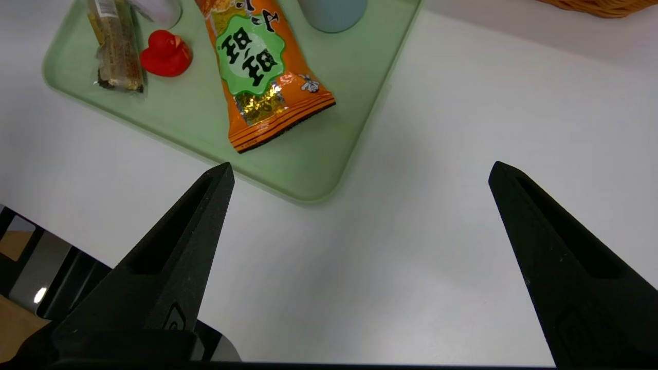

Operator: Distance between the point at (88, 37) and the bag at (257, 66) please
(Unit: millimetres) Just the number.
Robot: 251
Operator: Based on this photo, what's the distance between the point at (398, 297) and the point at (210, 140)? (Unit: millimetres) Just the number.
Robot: 241
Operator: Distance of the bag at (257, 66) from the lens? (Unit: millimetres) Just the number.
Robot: 298
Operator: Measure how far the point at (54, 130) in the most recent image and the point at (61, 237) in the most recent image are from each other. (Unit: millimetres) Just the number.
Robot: 125
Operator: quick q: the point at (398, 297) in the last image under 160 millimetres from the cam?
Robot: no
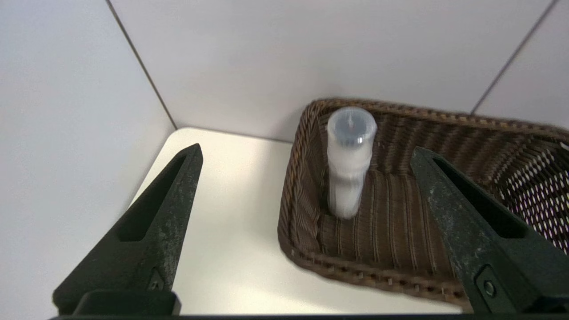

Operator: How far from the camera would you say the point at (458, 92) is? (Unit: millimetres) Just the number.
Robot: 297
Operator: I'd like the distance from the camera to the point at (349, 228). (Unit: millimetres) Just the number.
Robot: 347
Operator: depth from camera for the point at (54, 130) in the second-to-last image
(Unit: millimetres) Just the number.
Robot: 382
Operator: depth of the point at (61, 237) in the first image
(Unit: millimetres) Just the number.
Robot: 360
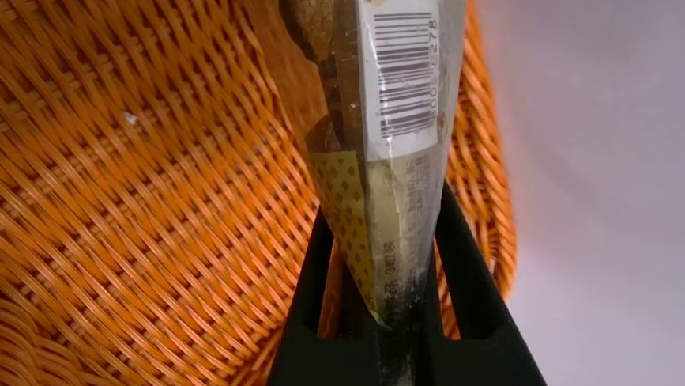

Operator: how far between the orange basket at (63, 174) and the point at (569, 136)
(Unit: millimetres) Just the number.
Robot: 183
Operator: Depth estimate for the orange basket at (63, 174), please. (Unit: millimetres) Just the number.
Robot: 159
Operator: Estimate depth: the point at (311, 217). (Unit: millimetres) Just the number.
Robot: 246
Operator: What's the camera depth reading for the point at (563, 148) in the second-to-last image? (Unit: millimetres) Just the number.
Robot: 294
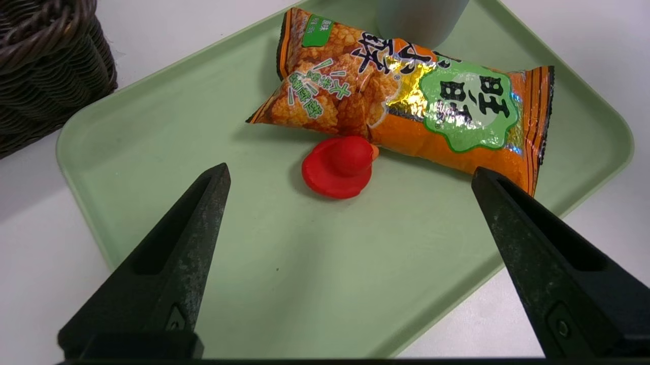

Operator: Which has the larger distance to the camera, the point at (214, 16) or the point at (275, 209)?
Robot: point at (214, 16)
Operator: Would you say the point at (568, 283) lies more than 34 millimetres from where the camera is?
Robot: yes
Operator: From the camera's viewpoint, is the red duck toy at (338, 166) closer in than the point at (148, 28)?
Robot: yes
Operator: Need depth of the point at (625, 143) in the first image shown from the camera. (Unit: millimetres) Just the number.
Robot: 283
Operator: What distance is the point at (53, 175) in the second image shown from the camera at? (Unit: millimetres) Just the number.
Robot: 281
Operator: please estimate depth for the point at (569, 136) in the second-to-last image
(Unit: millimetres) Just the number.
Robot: 203
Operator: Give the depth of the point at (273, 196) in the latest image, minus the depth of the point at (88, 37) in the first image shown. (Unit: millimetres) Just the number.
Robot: -151
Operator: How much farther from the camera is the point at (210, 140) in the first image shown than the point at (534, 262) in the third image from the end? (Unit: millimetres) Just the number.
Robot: 277
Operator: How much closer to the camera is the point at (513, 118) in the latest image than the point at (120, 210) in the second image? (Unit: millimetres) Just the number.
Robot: 162
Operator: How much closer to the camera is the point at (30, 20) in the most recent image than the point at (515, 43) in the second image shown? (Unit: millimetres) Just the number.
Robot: 75
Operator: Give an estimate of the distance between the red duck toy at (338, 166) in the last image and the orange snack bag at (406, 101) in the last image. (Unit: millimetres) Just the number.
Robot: 61
